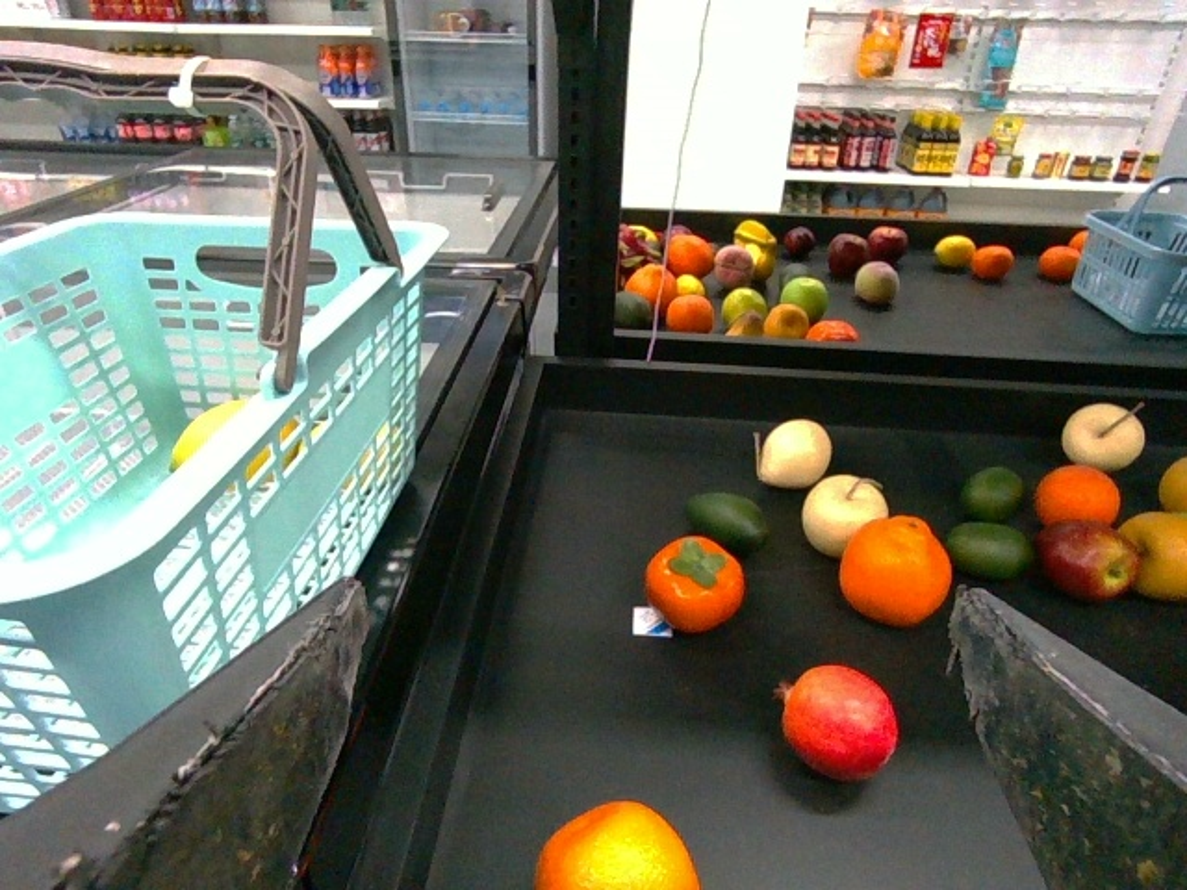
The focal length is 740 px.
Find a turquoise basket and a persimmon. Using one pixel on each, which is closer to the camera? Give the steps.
Turquoise basket: pixel (165, 425), depth: about 57.6 cm
Persimmon: pixel (692, 583), depth: about 63.5 cm
Depths: 57.6 < 63.5
Closer to the camera: turquoise basket
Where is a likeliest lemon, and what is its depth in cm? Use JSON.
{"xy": [952, 249], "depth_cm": 163.1}
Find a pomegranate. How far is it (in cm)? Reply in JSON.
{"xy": [839, 722], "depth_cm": 51.0}
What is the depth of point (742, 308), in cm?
125.2
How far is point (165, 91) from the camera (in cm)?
28.4
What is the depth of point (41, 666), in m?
0.24
